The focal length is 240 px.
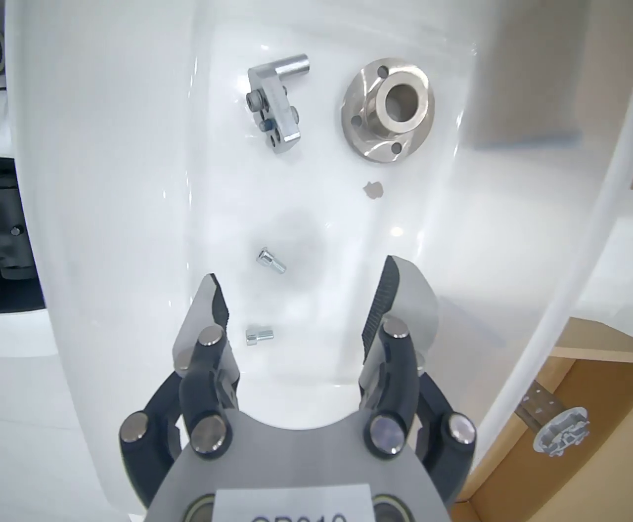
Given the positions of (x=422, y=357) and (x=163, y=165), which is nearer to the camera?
(x=422, y=357)

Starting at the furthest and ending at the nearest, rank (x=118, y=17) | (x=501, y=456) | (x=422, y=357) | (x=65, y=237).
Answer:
(x=501, y=456)
(x=65, y=237)
(x=118, y=17)
(x=422, y=357)

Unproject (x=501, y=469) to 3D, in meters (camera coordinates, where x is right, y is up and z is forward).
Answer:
(0.259, -0.274, 0.288)

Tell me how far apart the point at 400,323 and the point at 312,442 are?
0.048 metres

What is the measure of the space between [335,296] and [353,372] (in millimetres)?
87

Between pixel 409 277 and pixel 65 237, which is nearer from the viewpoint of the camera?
pixel 409 277

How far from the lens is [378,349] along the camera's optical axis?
8.1cm

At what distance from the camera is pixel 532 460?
0.831 ft

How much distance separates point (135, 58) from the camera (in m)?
0.134

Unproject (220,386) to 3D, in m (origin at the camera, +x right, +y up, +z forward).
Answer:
(-0.027, -0.039, 0.074)

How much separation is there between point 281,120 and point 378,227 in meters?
0.101

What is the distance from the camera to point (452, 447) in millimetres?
65

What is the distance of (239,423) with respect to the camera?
6.0 cm

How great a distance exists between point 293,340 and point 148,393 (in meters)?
0.144

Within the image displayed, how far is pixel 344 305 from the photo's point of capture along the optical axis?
0.204m

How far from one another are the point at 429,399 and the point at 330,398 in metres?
0.184

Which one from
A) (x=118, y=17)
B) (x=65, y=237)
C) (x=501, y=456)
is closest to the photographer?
(x=118, y=17)

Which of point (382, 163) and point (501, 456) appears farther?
point (501, 456)

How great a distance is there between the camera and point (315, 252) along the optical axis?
18.6 cm

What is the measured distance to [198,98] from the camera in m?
0.145

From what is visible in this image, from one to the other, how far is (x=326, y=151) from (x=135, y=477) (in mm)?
176

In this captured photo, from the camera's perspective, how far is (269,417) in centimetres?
24.2

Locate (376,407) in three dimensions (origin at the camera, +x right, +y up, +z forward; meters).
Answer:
(0.019, -0.040, 0.064)
